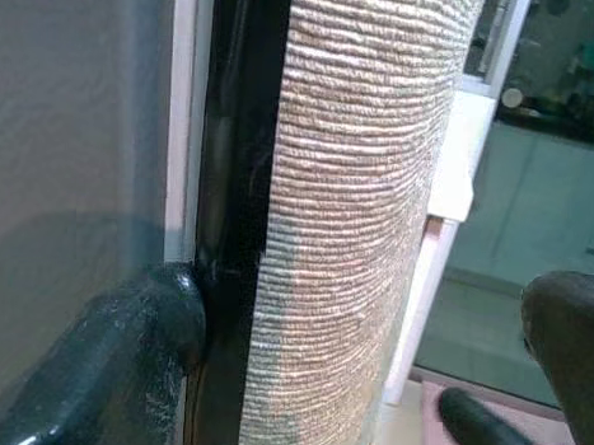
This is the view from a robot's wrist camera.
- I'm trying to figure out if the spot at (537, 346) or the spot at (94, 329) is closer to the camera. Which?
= spot at (94, 329)
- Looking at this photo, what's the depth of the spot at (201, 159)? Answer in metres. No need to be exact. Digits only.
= 0.08
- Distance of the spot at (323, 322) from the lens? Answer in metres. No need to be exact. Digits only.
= 0.10
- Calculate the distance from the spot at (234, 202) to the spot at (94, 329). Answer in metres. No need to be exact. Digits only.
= 0.03
